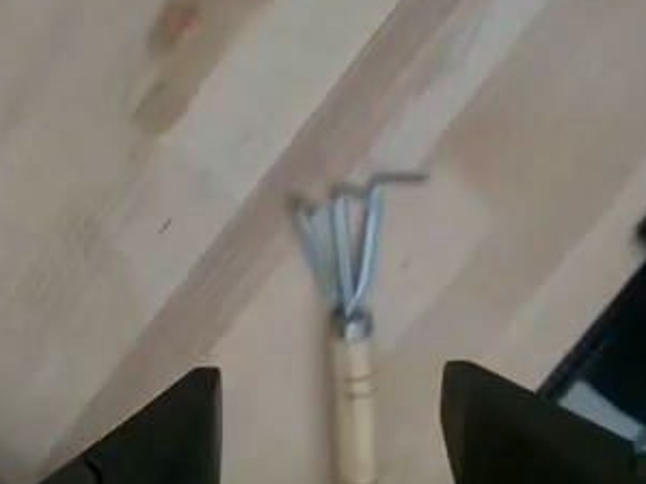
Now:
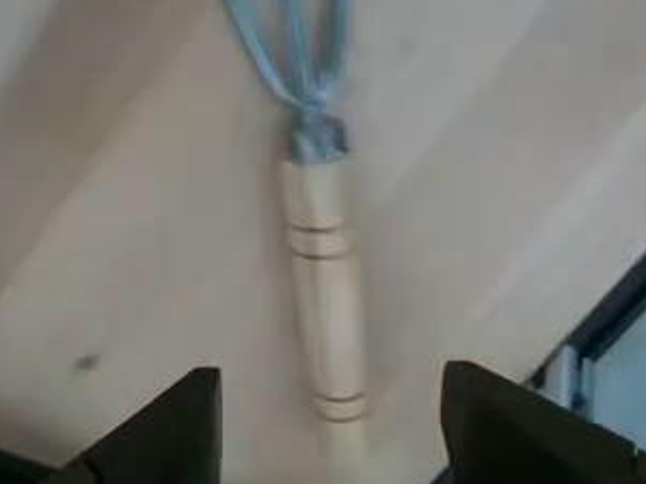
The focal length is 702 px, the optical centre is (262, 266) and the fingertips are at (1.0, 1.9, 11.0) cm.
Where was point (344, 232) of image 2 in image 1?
[369, 381]
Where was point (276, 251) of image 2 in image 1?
[324, 395]
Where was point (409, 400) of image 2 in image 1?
[399, 482]
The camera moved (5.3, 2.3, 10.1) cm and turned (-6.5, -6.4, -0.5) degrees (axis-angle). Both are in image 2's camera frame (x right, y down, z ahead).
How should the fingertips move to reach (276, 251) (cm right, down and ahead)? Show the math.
Same point in image 1: (324, 395)
Lens distortion: small
Without the rotation = (324, 395) rotated by (6.5, 6.4, 0.5) degrees = (402, 316)
Shift in x = 402 - 276 = 126 px
Pixels from centre = 402 - 262 = 140 px
Depth = (focal length * move right - pixels from centre * move ahead) / shift = (702 * 5.3 - 140 * 10.1) / 126 = (3720.6 - 1414) / 126 = 2306.6 / 126 = 18.3 cm
Right of the camera = (x - centre x) * depth / focal length = (276 - 262) * 18.3 / 702 = 0.4 cm
Down from the camera = (y - centre y) * depth / focal length = (251 - 266) * 18.3 / 702 = -0.4 cm
From the fingertips = (right, down, depth) - fingertips = (0.4, -0.4, 18.3) - (1.0, 1.9, 11.0) = (-0.6, -2.3, 7.3) cm
Is that point where the fingertips would close? no
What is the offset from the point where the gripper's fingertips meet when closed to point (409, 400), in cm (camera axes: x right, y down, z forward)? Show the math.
Same point in image 1: (399, 482)
Lens distortion: small
Without the rotation = (399, 482) rotated by (6.5, 6.4, 0.5) degrees = (476, 404)
Shift in x = 476 - 409 = 67 px
Pixels from centre = 476 - 262 = 214 px
Depth = (focal length * move right - pixels from centre * move ahead) / shift = (702 * 5.3 - 214 * 10.1) / 67 = (3720.6 - 2161.4) / 67 = 1559.2 / 67 = 23.3 cm
Right of the camera = (x - centre x) * depth / focal length = (409 - 262) * 23.3 / 702 = 4.9 cm
Down from the camera = (y - centre y) * depth / focal length = (400 - 266) * 23.3 / 702 = 4.4 cm
From the fingertips = (right, down, depth) - fingertips = (4.9, 4.4, 23.3) - (1.0, 1.9, 11.0) = (3.9, 2.5, 12.3) cm
Is that point where the fingertips would close? no
